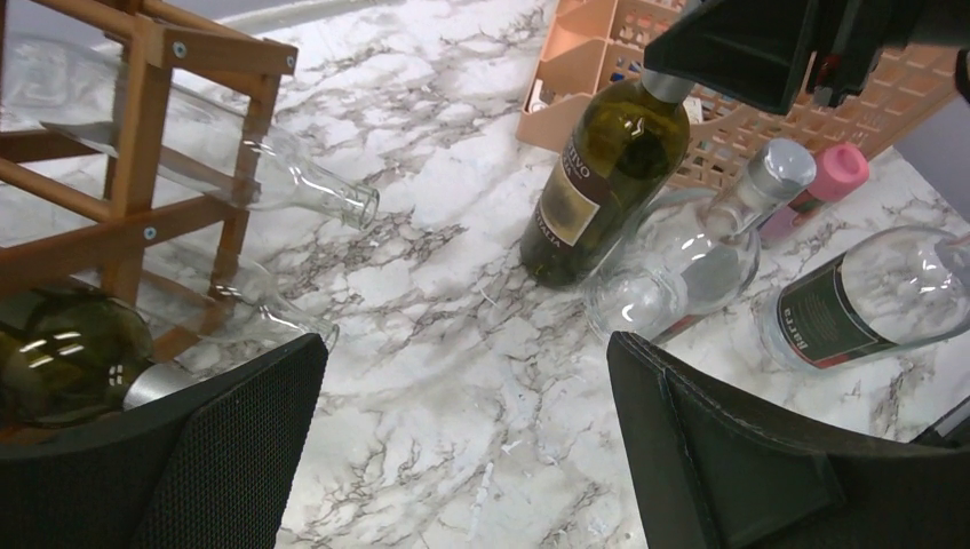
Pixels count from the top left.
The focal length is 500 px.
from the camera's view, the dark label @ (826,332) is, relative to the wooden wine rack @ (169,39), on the right.
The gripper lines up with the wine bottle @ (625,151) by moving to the right.
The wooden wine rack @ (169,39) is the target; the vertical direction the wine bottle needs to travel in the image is up.
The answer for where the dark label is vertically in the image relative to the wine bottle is down.
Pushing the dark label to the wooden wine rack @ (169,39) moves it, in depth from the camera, closer
